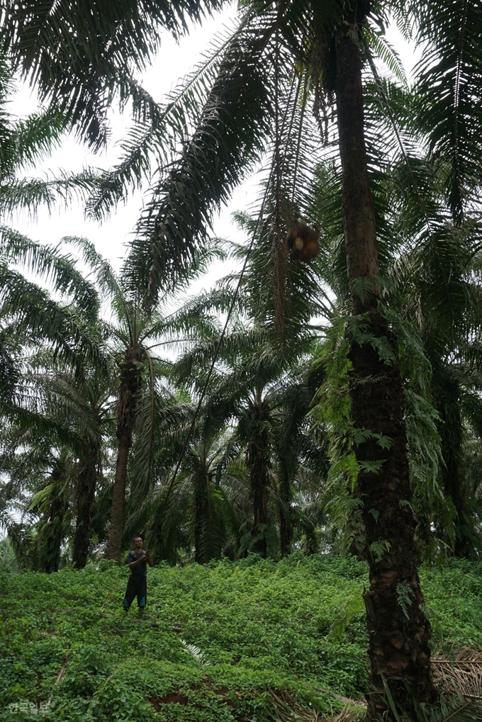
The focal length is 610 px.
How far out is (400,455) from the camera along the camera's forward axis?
4.71m

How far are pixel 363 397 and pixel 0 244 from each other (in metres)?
9.77

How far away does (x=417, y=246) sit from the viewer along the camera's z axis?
23.7 ft

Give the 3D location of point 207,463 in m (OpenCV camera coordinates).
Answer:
(-1.12, 3.42, 20.36)

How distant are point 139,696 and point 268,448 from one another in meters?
12.3

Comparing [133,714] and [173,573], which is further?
[173,573]

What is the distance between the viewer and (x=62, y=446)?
19.4 meters

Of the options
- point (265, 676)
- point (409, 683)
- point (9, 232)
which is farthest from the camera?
point (9, 232)

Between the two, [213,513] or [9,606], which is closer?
[9,606]

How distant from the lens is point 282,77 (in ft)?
18.4

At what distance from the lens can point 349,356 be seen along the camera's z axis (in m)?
5.04

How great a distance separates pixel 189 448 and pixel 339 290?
1067cm

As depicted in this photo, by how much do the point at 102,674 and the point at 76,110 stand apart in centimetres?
563

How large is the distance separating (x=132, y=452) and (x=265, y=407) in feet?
17.3

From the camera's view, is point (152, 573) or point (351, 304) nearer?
point (351, 304)

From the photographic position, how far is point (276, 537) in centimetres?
1770

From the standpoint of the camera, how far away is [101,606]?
9.59 m

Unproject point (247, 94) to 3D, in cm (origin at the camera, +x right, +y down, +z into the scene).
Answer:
(5, -243, 557)

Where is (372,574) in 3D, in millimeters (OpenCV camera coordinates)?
(969, 1578, 4508)

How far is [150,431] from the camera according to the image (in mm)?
12805

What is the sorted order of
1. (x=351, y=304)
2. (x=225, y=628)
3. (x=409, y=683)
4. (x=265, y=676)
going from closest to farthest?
(x=409, y=683) → (x=351, y=304) → (x=265, y=676) → (x=225, y=628)

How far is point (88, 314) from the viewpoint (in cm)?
1405

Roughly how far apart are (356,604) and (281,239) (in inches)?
131
